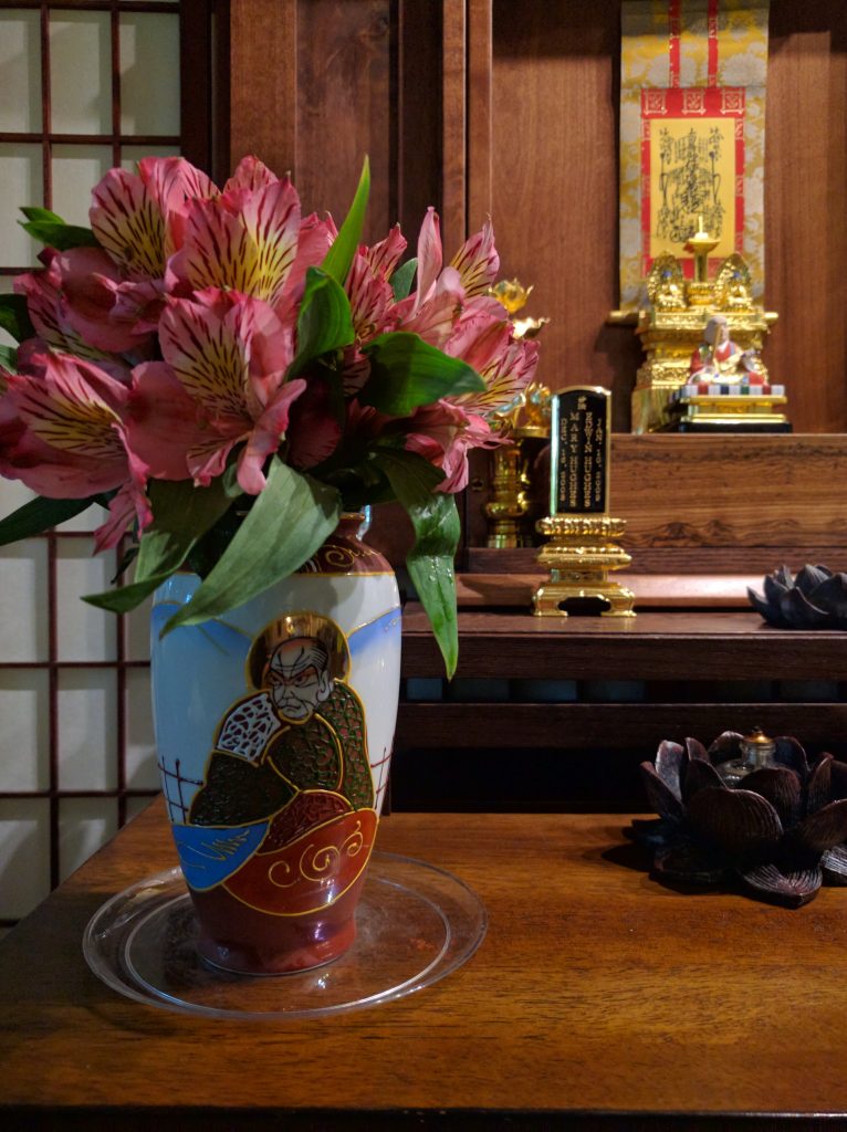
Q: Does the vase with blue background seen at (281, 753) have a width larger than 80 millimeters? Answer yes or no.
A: yes
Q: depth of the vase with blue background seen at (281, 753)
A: 661 millimeters
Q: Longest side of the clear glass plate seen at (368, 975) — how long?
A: 190 millimeters
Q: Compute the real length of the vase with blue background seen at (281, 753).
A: 214 millimeters
